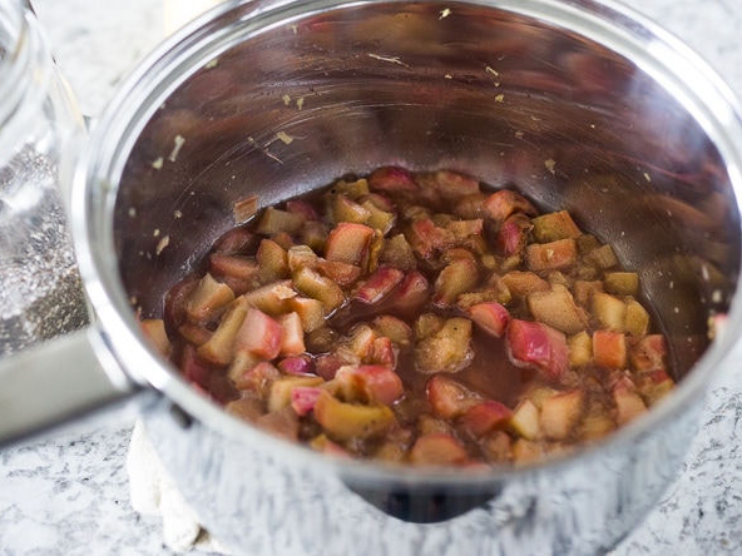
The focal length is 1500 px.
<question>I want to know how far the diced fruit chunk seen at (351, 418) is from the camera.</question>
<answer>Around 41.1cm.</answer>
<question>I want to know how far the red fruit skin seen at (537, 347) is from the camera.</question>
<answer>Around 44.7cm.</answer>
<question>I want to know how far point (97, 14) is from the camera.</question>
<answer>Around 56.9cm.</answer>
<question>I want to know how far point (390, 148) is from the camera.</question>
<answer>Around 51.2cm.</answer>
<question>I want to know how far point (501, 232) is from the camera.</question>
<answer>Around 48.9cm.</answer>
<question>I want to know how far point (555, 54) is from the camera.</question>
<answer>Around 45.1cm.</answer>
